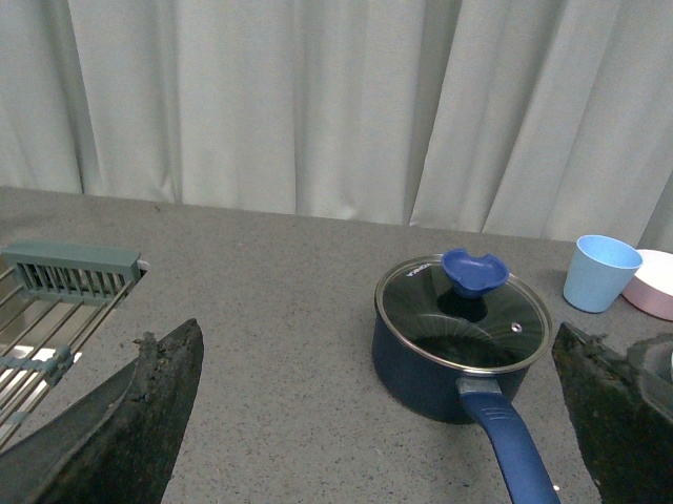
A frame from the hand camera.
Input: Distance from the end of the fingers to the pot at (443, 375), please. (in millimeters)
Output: around 285 mm
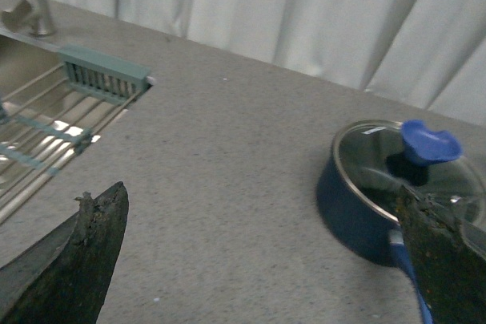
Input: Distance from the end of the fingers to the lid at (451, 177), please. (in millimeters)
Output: around 358 mm
